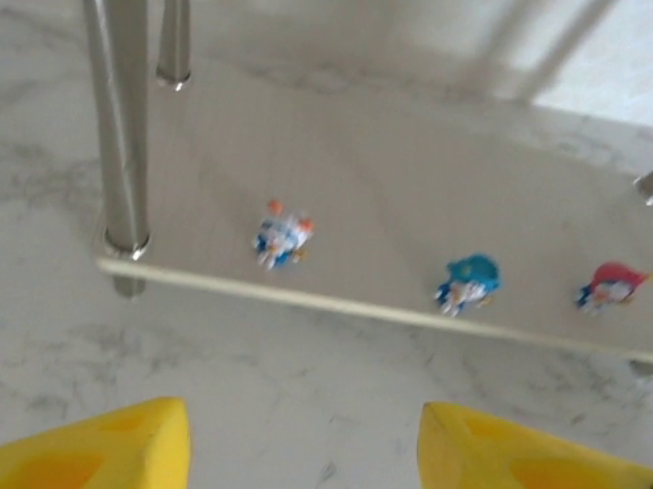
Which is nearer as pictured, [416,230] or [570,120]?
[416,230]

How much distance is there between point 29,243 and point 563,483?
395mm

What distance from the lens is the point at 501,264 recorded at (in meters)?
0.41

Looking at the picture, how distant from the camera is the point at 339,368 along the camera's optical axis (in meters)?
0.39

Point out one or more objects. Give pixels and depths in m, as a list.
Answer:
- beige shelf [409,190]: 0.425 m

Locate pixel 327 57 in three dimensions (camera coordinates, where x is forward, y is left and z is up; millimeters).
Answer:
(577, -1, 206)

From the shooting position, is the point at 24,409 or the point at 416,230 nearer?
the point at 24,409

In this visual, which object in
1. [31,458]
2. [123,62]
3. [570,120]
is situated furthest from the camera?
[570,120]

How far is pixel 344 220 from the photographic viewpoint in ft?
1.27

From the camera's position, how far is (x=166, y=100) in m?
0.40

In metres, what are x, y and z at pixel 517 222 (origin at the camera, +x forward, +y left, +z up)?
(0.444, -0.161, 0.019)

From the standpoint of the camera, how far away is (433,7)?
53.8 centimetres

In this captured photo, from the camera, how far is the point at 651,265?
464mm

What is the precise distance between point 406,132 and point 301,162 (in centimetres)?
11.2

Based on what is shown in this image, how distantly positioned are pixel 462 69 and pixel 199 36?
11.71 inches

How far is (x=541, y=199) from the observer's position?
0.47 meters

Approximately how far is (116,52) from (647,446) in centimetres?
49.4

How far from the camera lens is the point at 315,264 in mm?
359
